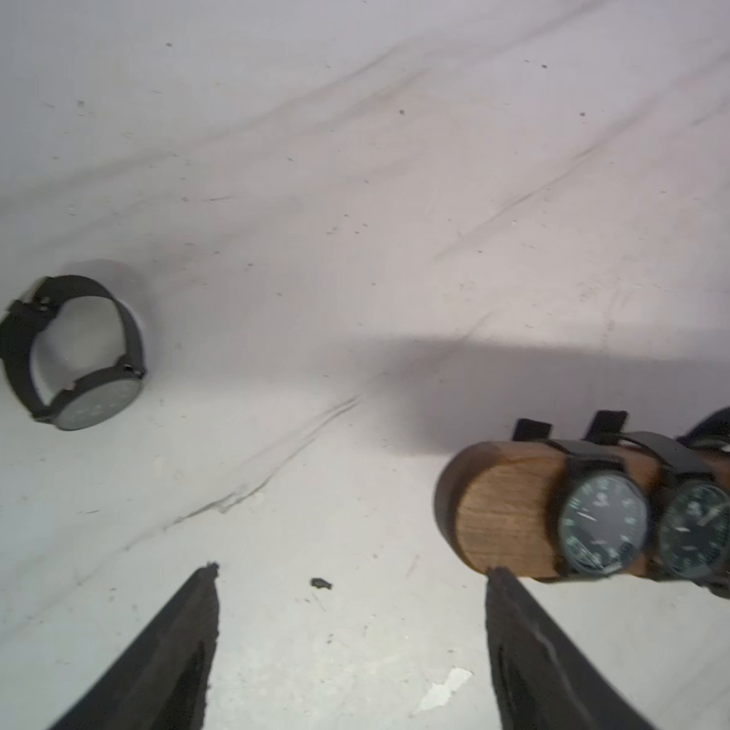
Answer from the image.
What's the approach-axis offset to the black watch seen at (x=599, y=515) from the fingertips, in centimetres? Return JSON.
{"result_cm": 5.5}
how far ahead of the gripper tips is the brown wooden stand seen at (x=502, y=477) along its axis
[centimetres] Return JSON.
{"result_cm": 6.1}
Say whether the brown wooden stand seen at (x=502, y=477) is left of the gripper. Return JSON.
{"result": false}
